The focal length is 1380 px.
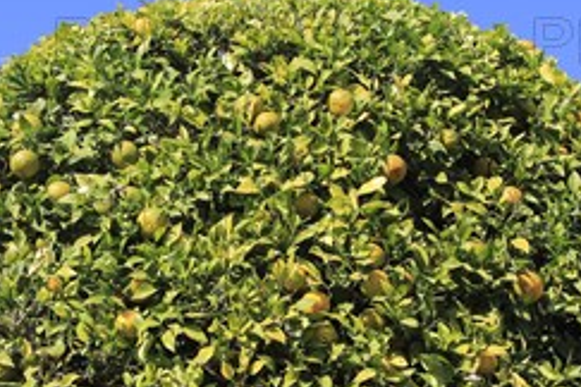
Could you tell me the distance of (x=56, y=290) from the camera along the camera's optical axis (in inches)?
253

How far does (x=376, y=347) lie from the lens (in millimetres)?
6060

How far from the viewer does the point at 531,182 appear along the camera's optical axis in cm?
709

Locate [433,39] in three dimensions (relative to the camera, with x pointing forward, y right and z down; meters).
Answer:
(7.57, 0.78, -0.83)

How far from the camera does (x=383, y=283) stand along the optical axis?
6.32 metres

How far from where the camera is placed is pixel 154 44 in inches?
301

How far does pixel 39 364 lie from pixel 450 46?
292cm

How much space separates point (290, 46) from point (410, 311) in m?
1.88

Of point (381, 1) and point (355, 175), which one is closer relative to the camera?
point (355, 175)

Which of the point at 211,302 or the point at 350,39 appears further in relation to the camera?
the point at 350,39

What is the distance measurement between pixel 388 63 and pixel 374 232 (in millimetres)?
1227

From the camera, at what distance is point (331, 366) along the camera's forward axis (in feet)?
20.0

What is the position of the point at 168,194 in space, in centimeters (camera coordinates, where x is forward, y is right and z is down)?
(662, -58, 1)

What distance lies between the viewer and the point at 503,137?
23.9ft

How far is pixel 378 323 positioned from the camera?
6255 mm

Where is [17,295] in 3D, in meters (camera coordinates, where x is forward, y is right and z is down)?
(6.49, -1.28, 0.48)

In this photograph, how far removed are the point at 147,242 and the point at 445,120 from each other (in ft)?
5.75

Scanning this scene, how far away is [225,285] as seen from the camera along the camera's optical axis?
245 inches

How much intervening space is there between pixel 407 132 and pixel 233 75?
99 centimetres

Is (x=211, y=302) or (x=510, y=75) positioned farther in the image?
(x=510, y=75)

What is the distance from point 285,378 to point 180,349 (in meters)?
0.58
